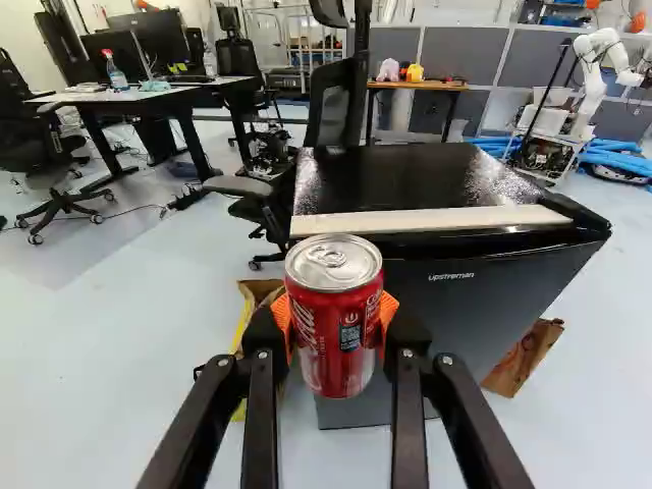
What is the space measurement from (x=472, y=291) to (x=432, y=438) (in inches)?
28.09

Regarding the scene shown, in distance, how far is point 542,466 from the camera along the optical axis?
0.761 metres

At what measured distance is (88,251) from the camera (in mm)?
1639

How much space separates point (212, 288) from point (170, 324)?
261mm

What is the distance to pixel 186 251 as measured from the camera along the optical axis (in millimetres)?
1621

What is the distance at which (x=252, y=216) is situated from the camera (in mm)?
1049

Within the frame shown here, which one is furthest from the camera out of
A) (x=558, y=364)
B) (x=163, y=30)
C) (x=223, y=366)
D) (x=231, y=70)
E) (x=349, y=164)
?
(x=231, y=70)

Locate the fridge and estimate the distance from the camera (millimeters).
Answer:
[449, 321], 460 millimeters

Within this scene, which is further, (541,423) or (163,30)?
(163,30)

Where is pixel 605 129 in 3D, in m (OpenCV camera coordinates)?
(3.029, -1.398, 2.606)

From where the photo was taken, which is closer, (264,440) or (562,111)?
(264,440)

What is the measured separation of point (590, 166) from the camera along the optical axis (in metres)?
2.529

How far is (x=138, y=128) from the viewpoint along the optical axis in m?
2.779

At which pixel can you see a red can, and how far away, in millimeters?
[333,357], 150 millimeters

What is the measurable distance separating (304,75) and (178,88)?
13.942 ft

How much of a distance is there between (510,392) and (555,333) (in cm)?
30.3

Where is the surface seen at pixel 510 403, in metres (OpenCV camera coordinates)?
(0.669, 0.568, 0.912)

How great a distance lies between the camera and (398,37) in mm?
2539

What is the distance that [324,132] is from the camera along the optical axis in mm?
766
